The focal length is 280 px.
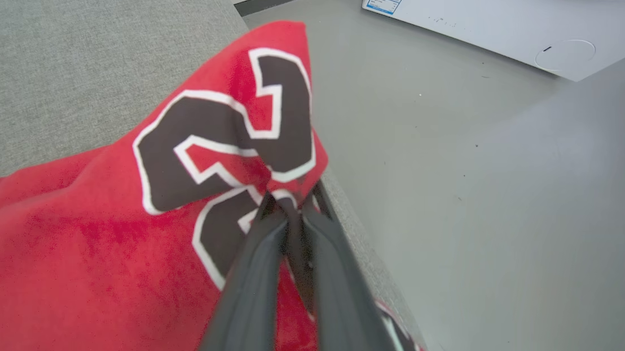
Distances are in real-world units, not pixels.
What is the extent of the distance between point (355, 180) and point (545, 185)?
42.3cm

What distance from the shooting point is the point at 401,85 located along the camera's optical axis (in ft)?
2.152

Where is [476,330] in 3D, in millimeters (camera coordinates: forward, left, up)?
(488, -277, -262)

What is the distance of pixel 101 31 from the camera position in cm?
17.5

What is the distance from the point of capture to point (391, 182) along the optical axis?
565 millimetres

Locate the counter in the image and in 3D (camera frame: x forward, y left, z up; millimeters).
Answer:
(62,47), at (163, 166, 85)

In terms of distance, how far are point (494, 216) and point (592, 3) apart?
1.544 feet

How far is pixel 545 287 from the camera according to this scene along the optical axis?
0.537 metres

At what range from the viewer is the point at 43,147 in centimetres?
14.3

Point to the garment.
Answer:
[74,232]

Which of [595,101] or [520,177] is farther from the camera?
[595,101]

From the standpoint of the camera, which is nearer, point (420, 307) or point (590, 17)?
point (420, 307)

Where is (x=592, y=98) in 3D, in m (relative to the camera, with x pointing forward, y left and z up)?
(0.726, -0.724, 0.200)

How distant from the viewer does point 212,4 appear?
0.715 ft

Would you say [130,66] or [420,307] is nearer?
[130,66]

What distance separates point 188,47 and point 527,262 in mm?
667

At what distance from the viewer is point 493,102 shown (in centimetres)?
69.3

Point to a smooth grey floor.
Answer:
[468,187]

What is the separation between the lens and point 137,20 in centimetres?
18.6

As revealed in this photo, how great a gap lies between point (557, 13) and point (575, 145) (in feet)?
0.995

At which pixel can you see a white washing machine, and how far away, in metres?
(468, 14), 0.633 metres
